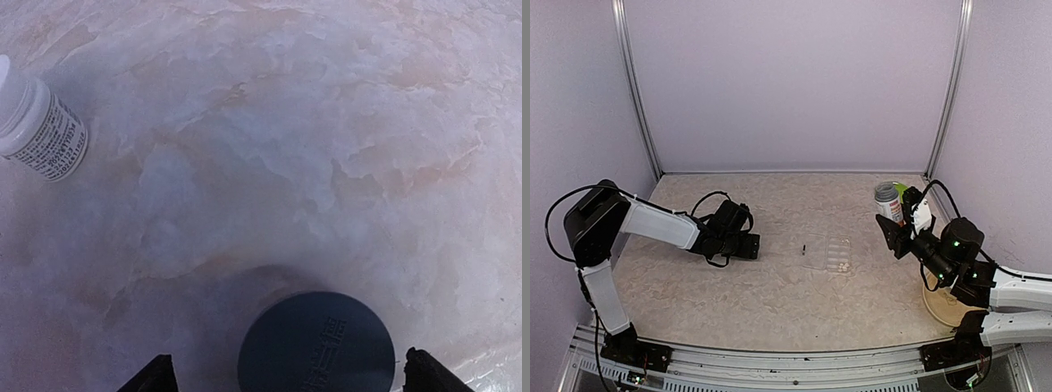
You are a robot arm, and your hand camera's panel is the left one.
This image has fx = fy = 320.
(1) Sideways distance, fingertips to the dark blue cap at column 314, row 359?
Solution: 7 mm right
